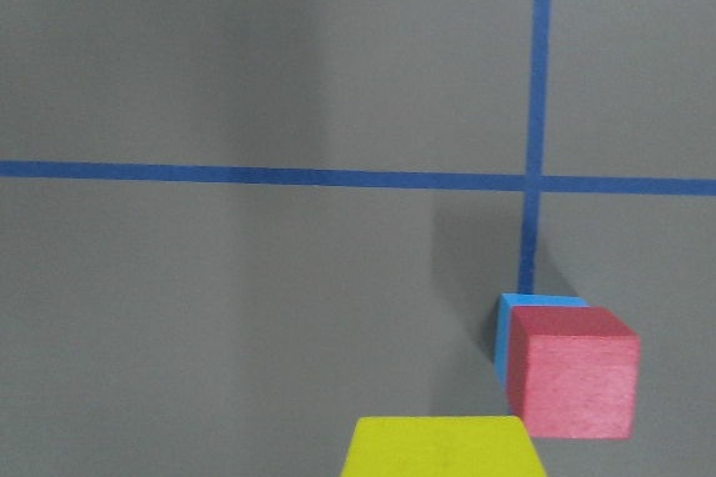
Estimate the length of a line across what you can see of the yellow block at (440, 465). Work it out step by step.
Real span ~ 5.1 cm
Opposite edges: (345, 465), (541, 465)
Apparent span = 541 - 345 = 196 px
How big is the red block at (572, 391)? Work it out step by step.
Real span ~ 6.6 cm
Opposite edges: (571, 437), (574, 308)
Apparent span = sqrt((574 - 571)**2 + (437 - 308)**2) = 129 px
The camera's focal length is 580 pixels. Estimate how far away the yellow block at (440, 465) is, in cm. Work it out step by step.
Depth = focal length * real span / apparent span = 580 * 5.1 / 196 = 15.1 cm
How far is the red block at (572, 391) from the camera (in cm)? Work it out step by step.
Depth = focal length * real span / apparent span = 580 * 6.6 / 129 = 29.7 cm
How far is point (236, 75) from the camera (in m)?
0.353
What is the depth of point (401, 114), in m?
0.354
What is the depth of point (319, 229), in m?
0.364
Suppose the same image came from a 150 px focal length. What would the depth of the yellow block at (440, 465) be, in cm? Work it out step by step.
Depth = focal length * real span / apparent span = 150 * 5.1 / 196 = 3.9 cm
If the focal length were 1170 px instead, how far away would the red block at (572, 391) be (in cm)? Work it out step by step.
Depth = focal length * real span / apparent span = 1170 * 6.6 / 129 = 59.9 cm
